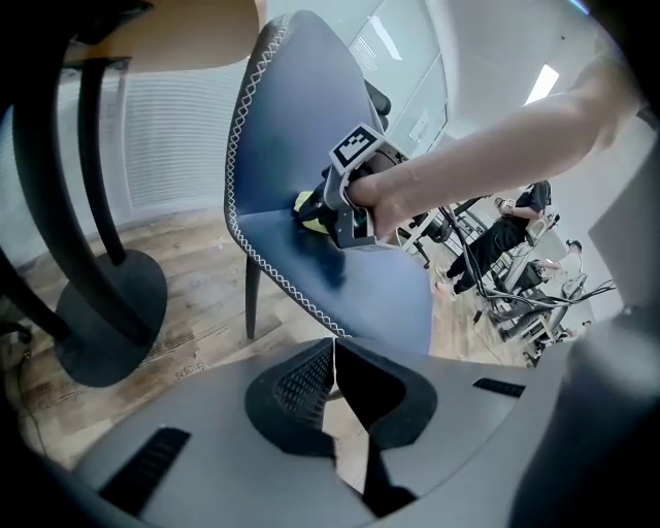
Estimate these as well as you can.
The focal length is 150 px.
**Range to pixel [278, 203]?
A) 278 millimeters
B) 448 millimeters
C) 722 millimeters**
A

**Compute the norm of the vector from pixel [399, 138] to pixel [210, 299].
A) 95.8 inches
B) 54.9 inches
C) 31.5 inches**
A

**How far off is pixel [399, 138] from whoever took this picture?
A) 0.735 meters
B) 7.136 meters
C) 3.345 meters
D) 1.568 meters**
D

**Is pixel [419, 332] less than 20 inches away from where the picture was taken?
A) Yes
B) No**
A

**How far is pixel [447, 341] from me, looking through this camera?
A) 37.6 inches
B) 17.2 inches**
A

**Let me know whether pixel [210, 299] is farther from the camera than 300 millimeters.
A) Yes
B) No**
A

